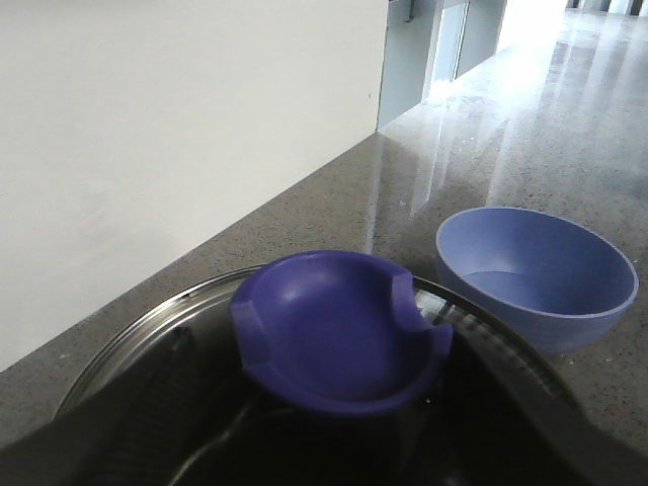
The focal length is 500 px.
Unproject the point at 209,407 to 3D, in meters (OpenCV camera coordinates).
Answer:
(-0.039, 0.062, 0.169)

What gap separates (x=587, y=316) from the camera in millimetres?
333

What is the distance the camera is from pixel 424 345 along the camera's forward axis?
12.4cm

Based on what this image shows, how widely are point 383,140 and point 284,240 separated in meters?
0.314

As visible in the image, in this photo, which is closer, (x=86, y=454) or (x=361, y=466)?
(x=86, y=454)

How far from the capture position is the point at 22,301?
0.344m

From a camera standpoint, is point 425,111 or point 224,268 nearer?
point 224,268

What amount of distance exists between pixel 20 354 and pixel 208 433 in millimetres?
261

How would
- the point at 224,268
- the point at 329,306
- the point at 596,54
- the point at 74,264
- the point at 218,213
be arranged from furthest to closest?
the point at 596,54, the point at 218,213, the point at 224,268, the point at 74,264, the point at 329,306

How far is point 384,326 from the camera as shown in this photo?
135mm

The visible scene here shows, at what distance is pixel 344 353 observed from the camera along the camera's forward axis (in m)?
0.128

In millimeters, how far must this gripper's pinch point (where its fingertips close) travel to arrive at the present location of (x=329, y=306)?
28

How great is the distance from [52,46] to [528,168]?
23.28 inches

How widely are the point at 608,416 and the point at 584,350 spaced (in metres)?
0.062

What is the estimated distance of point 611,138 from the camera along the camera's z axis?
31.79 inches

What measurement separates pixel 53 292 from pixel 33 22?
0.595 ft

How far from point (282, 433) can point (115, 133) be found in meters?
0.281

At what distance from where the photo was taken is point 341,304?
143mm

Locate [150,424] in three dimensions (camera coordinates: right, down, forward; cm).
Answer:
(-2.8, 3.3, 8.2)

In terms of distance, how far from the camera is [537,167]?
0.695 metres

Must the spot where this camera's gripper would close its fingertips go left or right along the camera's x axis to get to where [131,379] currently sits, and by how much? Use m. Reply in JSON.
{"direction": "left", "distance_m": 0.032}

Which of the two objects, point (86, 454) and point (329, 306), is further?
point (329, 306)

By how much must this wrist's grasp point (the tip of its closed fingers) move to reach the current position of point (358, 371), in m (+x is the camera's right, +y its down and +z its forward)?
(0.009, 0.004, 0.007)

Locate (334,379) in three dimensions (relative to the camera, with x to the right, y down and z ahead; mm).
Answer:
(2, 38, 121)

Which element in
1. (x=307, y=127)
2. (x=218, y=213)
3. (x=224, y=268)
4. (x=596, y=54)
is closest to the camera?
(x=224, y=268)

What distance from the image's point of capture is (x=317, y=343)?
13.1cm

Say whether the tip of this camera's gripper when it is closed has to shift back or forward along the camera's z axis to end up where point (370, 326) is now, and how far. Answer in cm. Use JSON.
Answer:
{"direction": "forward", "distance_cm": 2.0}
